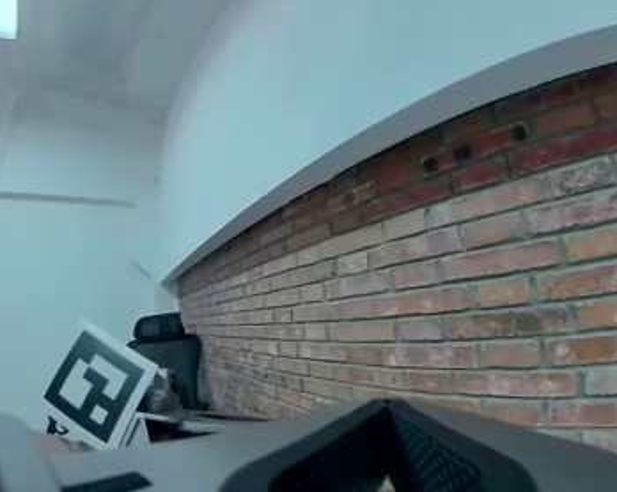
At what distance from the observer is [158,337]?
5.661 feet

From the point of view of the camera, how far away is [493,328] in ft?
1.260

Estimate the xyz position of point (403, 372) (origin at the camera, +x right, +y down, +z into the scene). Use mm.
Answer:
(200, 285, 531)

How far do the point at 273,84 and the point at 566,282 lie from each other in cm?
92.6

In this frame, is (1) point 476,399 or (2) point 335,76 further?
(2) point 335,76

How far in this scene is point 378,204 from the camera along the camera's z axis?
62.5 cm

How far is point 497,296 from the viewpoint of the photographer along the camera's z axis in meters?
0.385

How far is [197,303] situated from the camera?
69.62 inches

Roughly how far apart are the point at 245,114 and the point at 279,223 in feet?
1.351

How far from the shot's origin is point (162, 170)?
2401 mm

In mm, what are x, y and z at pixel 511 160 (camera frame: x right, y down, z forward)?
(349, -168, 381)

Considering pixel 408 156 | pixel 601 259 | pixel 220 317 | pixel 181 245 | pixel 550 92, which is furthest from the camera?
pixel 181 245

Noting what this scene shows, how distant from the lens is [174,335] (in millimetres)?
1732

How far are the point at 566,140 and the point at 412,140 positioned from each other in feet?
1.058

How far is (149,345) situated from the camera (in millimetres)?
1662

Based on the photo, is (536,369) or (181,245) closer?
(536,369)

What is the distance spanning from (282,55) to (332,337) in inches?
34.40

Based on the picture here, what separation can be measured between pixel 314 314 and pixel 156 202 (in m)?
2.220

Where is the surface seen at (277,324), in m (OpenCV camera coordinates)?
(-0.117, 0.277, 0.957)

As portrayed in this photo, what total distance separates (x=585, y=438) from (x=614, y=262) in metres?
0.311

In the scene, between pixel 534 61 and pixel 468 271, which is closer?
pixel 534 61

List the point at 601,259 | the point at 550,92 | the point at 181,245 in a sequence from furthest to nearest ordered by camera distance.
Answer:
1. the point at 181,245
2. the point at 550,92
3. the point at 601,259

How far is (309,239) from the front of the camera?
82.9 cm
